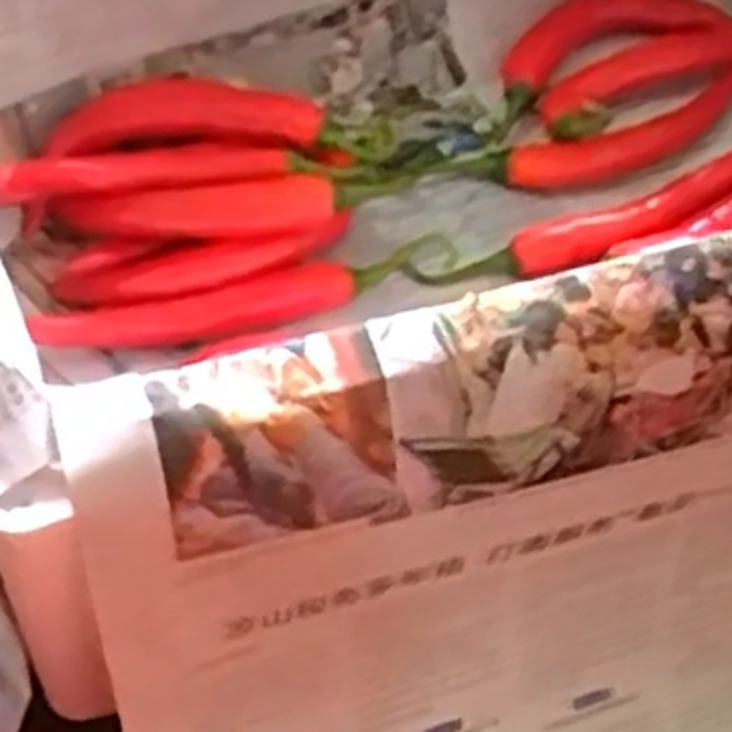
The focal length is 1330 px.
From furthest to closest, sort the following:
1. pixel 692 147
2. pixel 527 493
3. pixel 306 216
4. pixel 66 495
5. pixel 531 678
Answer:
pixel 692 147, pixel 306 216, pixel 531 678, pixel 527 493, pixel 66 495

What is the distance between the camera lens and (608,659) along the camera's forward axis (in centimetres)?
47.1

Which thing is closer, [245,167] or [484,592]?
[484,592]

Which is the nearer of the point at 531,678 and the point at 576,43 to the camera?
the point at 531,678

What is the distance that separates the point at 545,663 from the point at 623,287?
145mm

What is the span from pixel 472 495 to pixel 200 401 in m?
0.09

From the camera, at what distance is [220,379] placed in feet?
1.16

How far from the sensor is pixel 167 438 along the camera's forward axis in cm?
34.8

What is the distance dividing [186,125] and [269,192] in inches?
2.28

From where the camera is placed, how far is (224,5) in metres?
0.56

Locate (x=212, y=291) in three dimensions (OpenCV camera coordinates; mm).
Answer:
(-60, -28, 520)

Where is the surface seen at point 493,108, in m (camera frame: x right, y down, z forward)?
(0.054, -0.111, 0.609)

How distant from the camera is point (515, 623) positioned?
0.44m

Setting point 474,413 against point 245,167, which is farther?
point 245,167

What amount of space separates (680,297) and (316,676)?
0.519 ft

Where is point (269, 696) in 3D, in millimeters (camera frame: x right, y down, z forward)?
(-30, 106, 417)

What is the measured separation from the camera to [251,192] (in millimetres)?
519

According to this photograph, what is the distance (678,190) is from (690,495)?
0.18 metres

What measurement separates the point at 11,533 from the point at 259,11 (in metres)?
0.30

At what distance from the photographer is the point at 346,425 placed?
0.36 m

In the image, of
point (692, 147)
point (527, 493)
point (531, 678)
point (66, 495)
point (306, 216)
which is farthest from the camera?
point (692, 147)

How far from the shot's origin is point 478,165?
1.907 ft

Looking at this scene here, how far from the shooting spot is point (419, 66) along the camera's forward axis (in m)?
0.62
